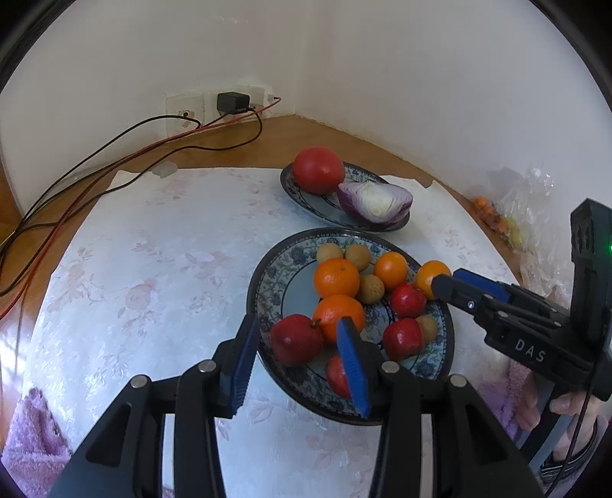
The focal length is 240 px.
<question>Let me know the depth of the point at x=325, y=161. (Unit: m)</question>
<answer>0.263 m.</answer>
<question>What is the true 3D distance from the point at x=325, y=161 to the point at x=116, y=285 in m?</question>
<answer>0.260 m.</answer>
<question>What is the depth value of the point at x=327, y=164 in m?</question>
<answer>0.263 m.</answer>
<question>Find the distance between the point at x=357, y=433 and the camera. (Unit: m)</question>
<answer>0.121 m.</answer>
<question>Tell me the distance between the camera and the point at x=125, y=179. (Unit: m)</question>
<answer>0.268 m.</answer>
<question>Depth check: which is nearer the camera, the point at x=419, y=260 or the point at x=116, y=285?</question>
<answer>The point at x=116, y=285.</answer>
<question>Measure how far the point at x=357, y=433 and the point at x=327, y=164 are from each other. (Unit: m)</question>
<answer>0.271 m.</answer>
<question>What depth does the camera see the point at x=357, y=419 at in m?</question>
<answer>0.113 m.</answer>
